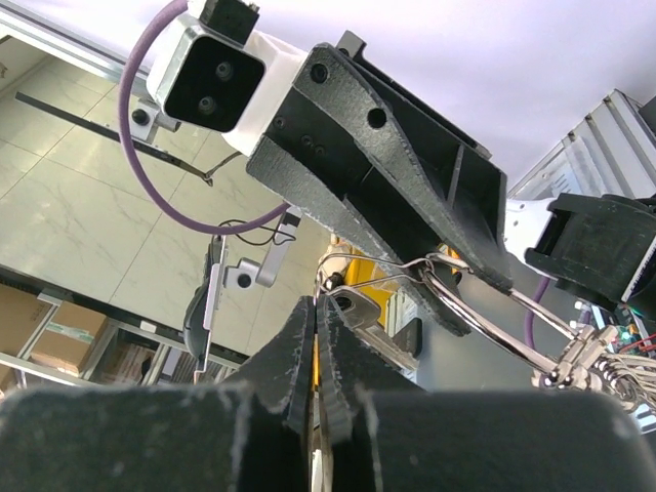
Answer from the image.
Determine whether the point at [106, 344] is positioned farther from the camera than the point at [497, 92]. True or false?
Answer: true
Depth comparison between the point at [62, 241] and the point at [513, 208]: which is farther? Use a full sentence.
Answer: Given the point at [62, 241] and the point at [513, 208], the farther one from the lens is the point at [62, 241].
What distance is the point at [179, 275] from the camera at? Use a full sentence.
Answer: The image puts the point at [179, 275] at a depth of 263.5 cm.
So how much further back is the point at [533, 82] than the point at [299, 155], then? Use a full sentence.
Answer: Measured from the camera, the point at [533, 82] sits behind the point at [299, 155] by 38.6 cm.
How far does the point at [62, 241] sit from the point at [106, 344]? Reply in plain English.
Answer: Straight-line distance, the point at [106, 344] to the point at [62, 241]: 65.4 cm.
